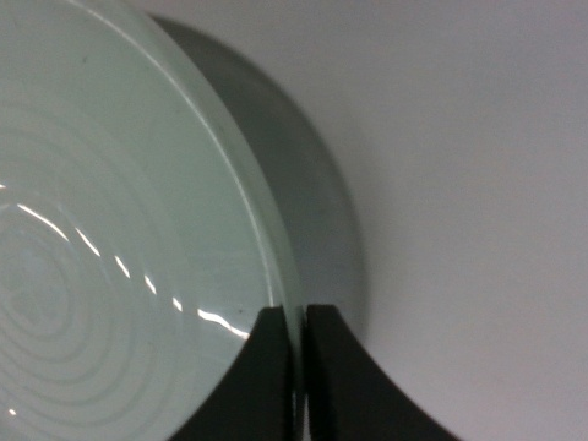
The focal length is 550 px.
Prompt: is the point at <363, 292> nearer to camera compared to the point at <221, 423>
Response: no

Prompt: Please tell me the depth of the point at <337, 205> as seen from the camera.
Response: It's roughly 18.9 centimeters from the lens.

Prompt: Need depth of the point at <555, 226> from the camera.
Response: The point at <555, 226> sits about 18.0 centimeters away.

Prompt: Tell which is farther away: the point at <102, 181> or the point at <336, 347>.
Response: The point at <102, 181>.

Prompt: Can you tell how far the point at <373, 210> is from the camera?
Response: About 18.9 centimeters.

